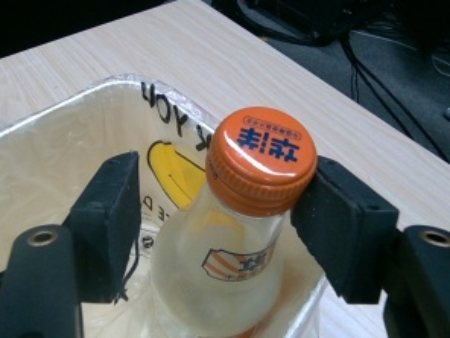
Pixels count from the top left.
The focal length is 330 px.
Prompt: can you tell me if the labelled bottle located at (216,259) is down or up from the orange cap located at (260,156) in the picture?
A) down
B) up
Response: A

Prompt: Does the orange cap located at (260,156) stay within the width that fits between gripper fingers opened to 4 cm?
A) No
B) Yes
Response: B

